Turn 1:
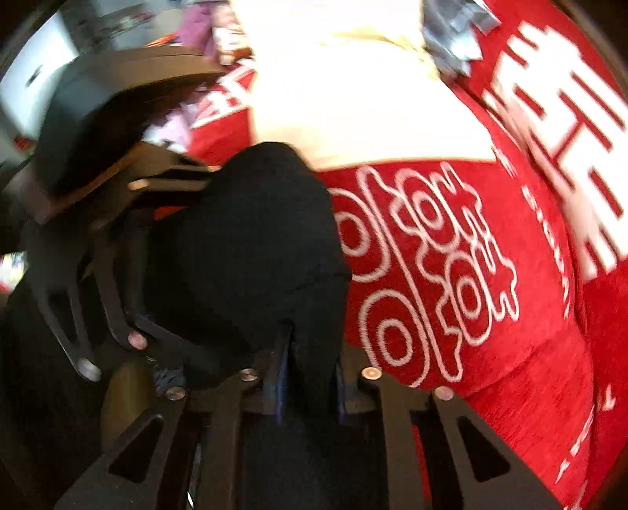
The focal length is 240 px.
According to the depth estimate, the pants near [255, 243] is 12.2 centimetres from the camera.
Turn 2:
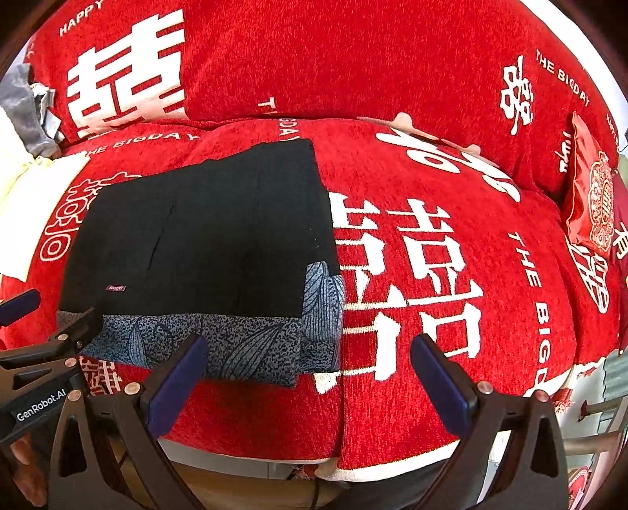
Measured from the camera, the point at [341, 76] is 32.0 centimetres away.
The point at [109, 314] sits 13.1 centimetres from the camera.
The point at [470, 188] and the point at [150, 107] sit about 67.0 centimetres from each other.
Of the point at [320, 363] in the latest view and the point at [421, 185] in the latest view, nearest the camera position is the point at [320, 363] in the latest view.
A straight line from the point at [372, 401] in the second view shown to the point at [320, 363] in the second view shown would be 7.5 centimetres long.
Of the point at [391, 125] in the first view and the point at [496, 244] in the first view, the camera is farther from the point at [391, 125] in the first view.
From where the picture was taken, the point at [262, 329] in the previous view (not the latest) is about 12.0 centimetres away.
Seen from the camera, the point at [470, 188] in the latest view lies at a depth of 34.8 centimetres.
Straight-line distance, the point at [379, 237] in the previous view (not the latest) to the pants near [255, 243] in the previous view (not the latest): 10.9 centimetres.
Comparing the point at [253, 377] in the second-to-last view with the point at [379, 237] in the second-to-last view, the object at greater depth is the point at [379, 237] in the second-to-last view.
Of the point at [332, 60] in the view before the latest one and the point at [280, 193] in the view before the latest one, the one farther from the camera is the point at [332, 60] in the view before the latest one.
